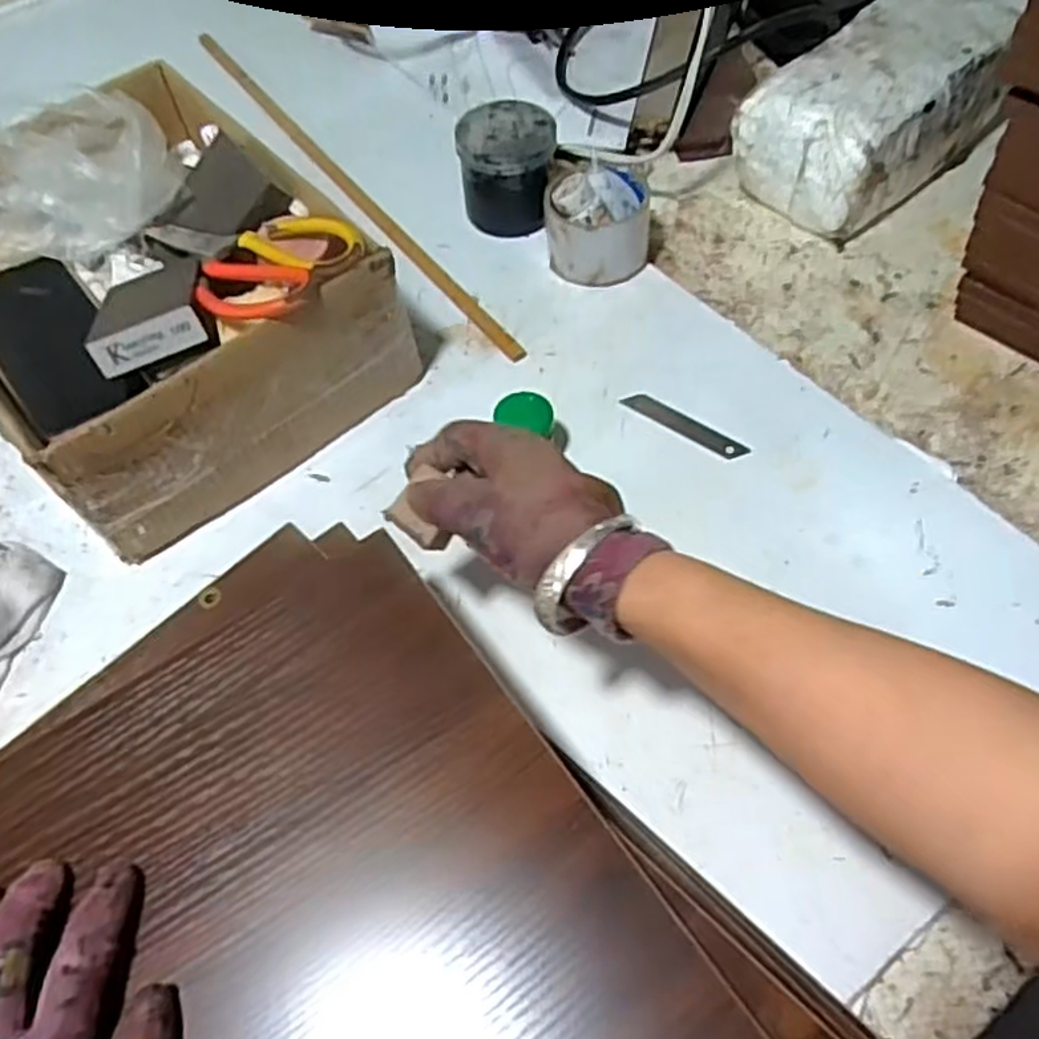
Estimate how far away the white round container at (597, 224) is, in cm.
67.6
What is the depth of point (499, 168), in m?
0.670
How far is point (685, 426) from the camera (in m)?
0.598
